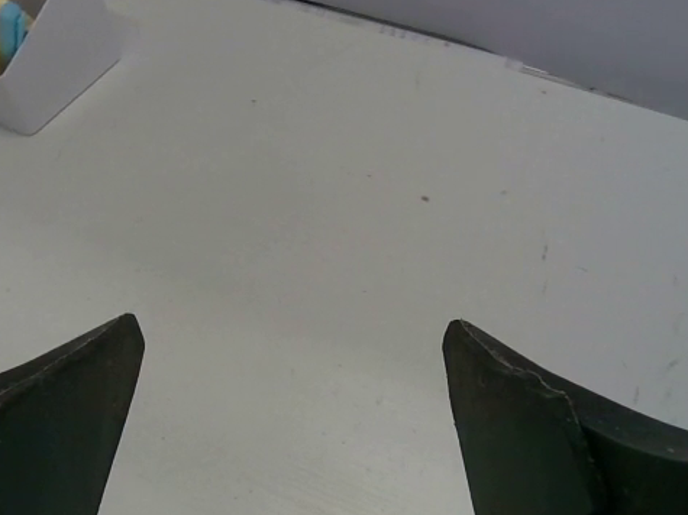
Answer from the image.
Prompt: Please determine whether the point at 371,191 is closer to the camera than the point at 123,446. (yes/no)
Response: no

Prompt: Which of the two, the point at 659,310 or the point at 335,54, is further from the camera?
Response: the point at 335,54

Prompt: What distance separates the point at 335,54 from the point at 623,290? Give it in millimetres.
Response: 382 mm

